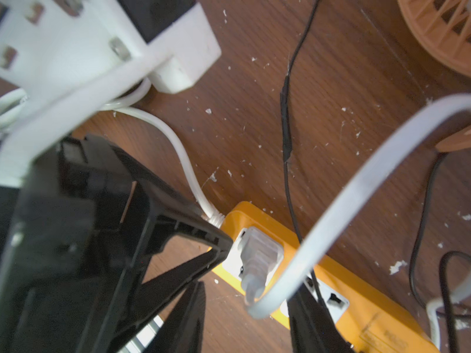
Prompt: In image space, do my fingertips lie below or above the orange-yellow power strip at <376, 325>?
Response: In the camera image, the fingertips are above the orange-yellow power strip at <376, 325>.

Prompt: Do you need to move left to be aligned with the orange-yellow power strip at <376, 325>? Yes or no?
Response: no

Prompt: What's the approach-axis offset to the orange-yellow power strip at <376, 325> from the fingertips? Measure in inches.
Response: Estimated 0.4 in.

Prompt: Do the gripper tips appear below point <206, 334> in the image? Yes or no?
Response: No.

